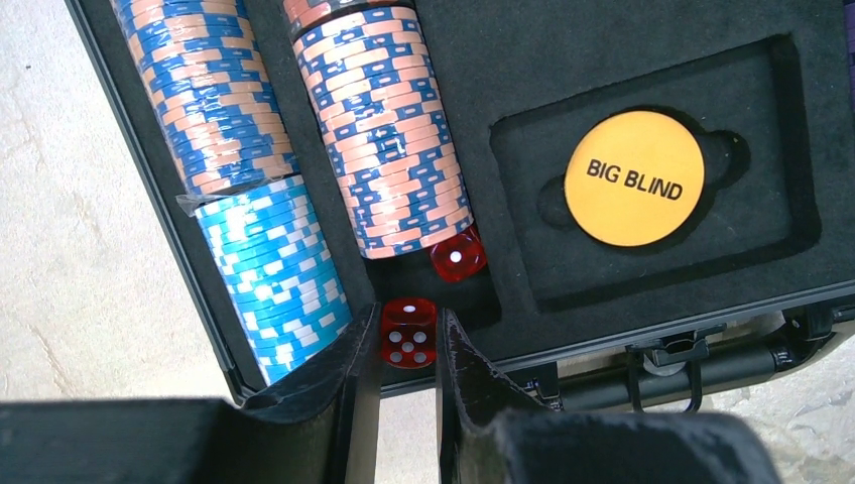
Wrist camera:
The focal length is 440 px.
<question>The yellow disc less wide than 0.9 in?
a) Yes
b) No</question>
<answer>b</answer>
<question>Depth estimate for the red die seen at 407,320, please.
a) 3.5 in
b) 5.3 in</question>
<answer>b</answer>
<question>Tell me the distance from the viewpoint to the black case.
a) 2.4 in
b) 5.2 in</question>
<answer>b</answer>
